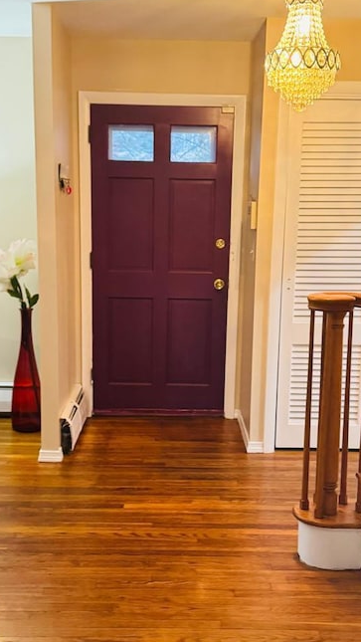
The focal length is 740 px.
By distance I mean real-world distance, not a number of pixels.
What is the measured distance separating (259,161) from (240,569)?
2.40m

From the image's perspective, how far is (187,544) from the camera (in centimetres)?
312

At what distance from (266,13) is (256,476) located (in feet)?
8.12

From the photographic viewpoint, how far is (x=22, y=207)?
506 centimetres

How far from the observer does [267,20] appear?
13.5 feet

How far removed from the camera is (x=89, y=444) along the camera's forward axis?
449 centimetres

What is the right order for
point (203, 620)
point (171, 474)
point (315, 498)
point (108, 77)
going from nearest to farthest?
1. point (203, 620)
2. point (315, 498)
3. point (171, 474)
4. point (108, 77)

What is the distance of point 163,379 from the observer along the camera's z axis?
16.7ft

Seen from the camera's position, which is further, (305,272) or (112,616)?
(305,272)

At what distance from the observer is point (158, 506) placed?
3.54 m

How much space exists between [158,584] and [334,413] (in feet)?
3.16

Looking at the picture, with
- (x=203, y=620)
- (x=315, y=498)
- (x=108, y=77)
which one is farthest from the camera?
(x=108, y=77)

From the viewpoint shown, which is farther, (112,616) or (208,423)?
(208,423)

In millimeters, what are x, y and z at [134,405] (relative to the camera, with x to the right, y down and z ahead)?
(-320, 594, 5118)

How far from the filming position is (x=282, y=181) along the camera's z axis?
14.0 feet

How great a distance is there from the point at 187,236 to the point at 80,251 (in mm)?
721

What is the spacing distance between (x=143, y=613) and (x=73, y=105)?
3.29 m

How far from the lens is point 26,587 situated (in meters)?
2.73

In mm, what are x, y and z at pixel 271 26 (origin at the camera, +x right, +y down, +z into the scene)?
(498, -1596, 4113)

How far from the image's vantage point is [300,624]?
2536mm

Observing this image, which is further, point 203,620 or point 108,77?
point 108,77

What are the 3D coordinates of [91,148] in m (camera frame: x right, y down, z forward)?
(-0.57, -1.11, 4.83)

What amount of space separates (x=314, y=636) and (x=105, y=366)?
2886 millimetres
